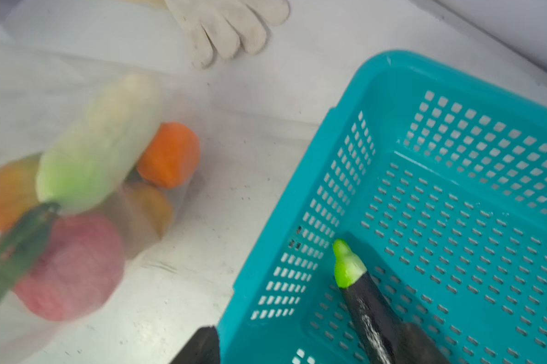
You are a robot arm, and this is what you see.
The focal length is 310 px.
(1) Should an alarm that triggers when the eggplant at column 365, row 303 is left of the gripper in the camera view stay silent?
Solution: yes
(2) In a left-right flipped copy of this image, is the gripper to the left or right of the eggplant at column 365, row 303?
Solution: right
